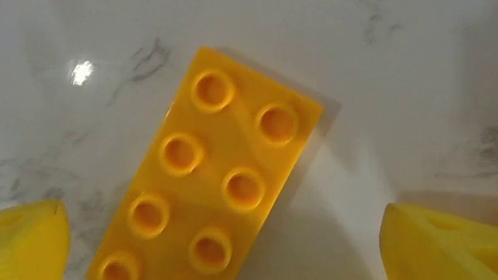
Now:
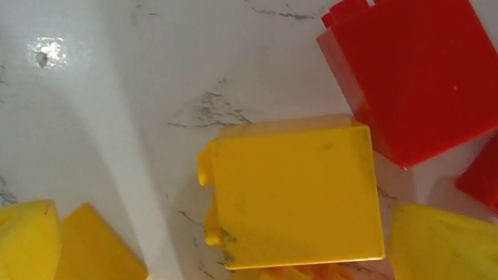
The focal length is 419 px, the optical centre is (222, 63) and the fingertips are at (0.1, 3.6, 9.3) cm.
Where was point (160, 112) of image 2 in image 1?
[420, 162]
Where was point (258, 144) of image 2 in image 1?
out of view
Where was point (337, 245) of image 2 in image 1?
out of view
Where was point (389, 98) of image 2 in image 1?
out of view
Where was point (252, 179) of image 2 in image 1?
out of view
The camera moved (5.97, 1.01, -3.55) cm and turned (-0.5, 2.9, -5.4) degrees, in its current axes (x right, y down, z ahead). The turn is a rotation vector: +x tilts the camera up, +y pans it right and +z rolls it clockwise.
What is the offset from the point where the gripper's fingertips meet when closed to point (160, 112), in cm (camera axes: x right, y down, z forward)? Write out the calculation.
Same point in image 1: (420, 162)
Lens distortion: small
With the camera's turn undone = (420, 162) rotated by (0.5, -2.9, 5.4) degrees = (385, 173)
Parallax in x = 385 - 160 = 225 px
Pixels from centre = 385 - 222 = 163 px
Depth = (focal length × move right - pixels from centre × move ahead) / parallax = (419 × 5.97 - 163 × (-3.55)) / 225 = (2501.43 - (-578.65)) / 225 = 3080.08 / 225 = 13.7 cm
Right of the camera = (x - centre x) × depth / focal length = (160 - 222) × 13.7 / 419 = -2.0 cm
Down from the camera = (y - centre y) × depth / focal length = (112 - 63) × 13.7 / 419 = 1.6 cm
Offset = (right, down, depth) - fingertips = (-2.0, 1.6, 13.7) - (0.1, 3.6, 9.3) = (-2.1, -2.0, 4.4) cm
Is that point where the fingertips would close? no
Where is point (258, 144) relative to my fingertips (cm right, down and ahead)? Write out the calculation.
Same point in image 1: out of view, so can't triangulate
Depth ≈ 10.1 cm
Right of the camera = (x - centre x) × depth / focal length = (258 - 222) × 10.1 / 419 = 0.9 cm
Down from the camera = (y - centre y) × depth / focal length = (144 - 63) × 10.1 / 419 = 2.0 cm
Offset = (right, down, depth) - fingertips = (0.9, 2.0, 10.1) - (0.1, 3.6, 9.3) = (0.8, -1.6, 0.8) cm
Is that point where the fingertips would close? maybe
